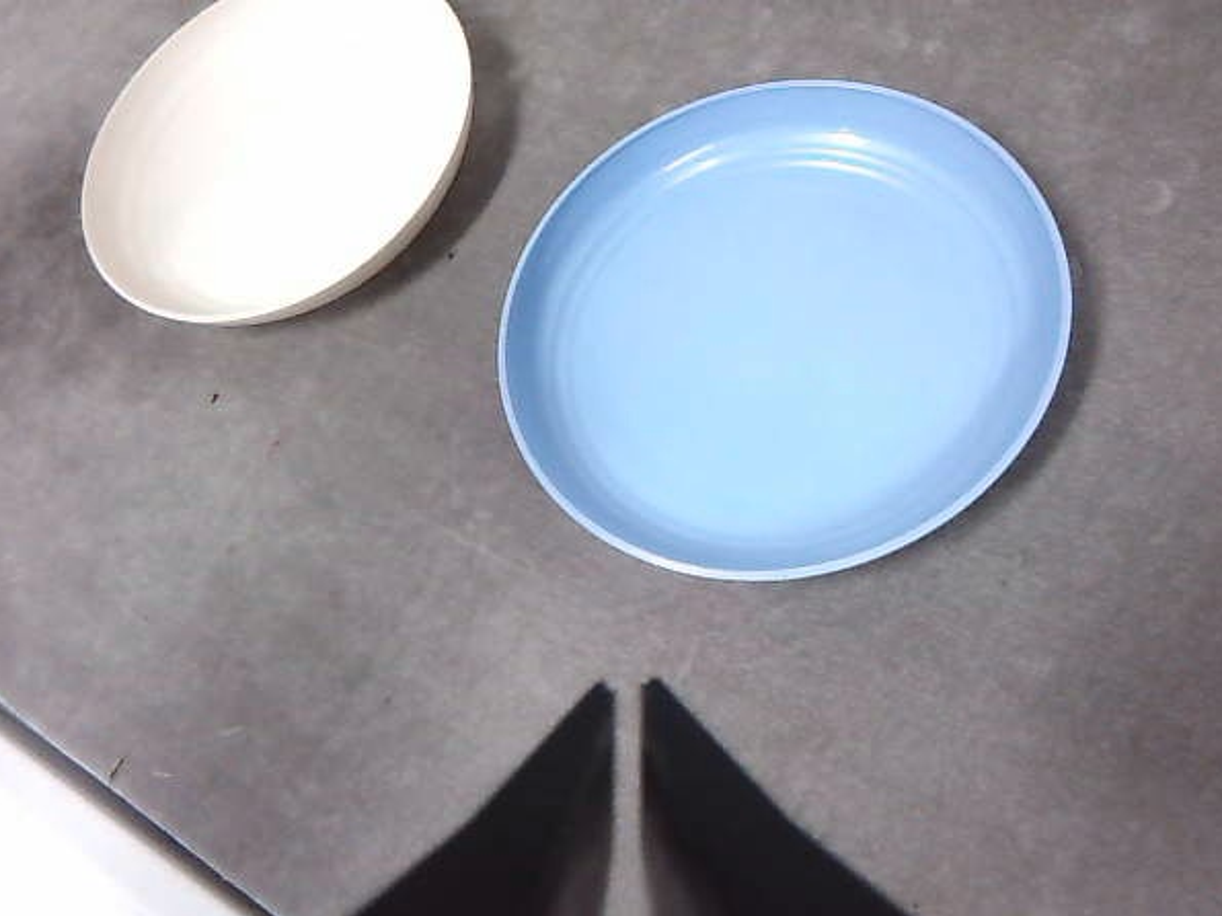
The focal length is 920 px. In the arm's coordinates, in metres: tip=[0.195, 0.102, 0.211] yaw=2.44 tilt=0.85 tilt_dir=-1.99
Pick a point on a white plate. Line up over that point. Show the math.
White plate: pixel (280, 155)
Where the gripper would land: (806, 835)
Offset right in the image ≈ -0.222 m
Offset up in the image ≈ 0.308 m
Image right, in the arm's axes = (cos(yaw), sin(yaw)) = (cos(2.44), sin(2.44)) = (-0.764, 0.645)
Image up, in the arm's axes = (-sin(yaw), cos(yaw)) = (-0.645, -0.764)
Move = offset right * image right + offset up * image up = -0.222 * (-0.764, 0.645) + 0.308 * (-0.645, -0.764) = (-0.029, -0.379) m
Target = tip + move = (0.195, 0.102) + (-0.029, -0.379) = (0.166, -0.277) m
Distance to move = sqrt((-0.029)^2 + (-0.379)^2) = 0.380 m
Lined up before moving (within 0.02 m)? 0.380 >= 0.02, so no
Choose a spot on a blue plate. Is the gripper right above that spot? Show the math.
Blue plate: pixel (783, 327)
Where the gripper would land: (806, 835)
Offset right in the image ≈ 0.007 m (measured in the arm's xy plane; from this camera angle, the point appears left of the landing spot)
Offset up in the image ≈ 0.178 m
Image right, in the arm's axes = (cos(yaw), sin(yaw)) = (cos(2.44), sin(2.44)) = (-0.764, 0.645)
Image up, in the arm's axes = (-sin(yaw), cos(yaw)) = (-0.645, -0.764)
Move = offset right * image right + offset up * image up = 0.007 * (-0.764, 0.645) + 0.178 * (-0.645, -0.764) = (-0.120, -0.131) m
Target = tip + move = (0.195, 0.102) + (-0.120, -0.131) = (0.075, -0.029) m
Distance to move = sqrt((-0.120)^2 + (-0.131)^2) = 0.178 m
Lined up (within 0.02 m)? 0.178 >= 0.02, so no
